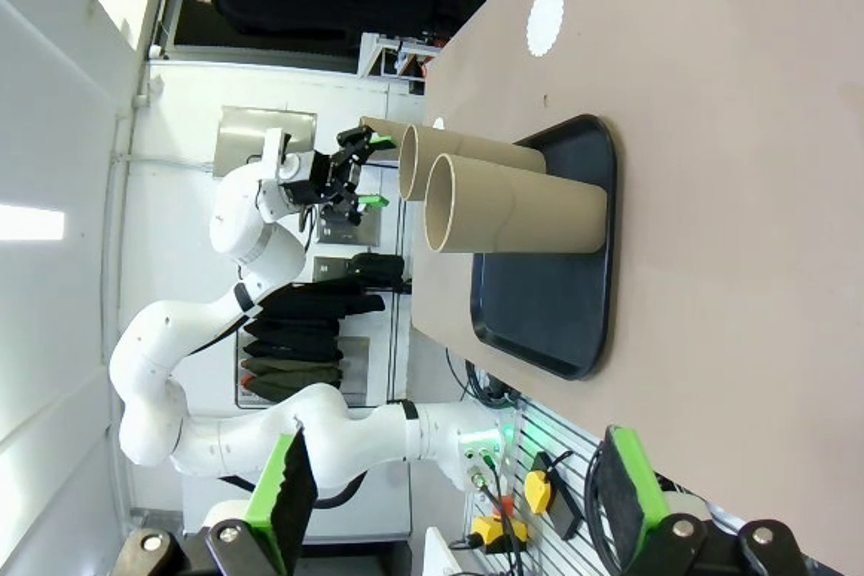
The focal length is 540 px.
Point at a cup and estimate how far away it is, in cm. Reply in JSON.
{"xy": [487, 207], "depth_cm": 43.2}
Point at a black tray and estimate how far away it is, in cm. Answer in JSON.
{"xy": [539, 304], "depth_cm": 61.4}
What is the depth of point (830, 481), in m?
0.240
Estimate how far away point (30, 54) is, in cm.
204.8
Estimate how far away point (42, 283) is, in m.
2.586
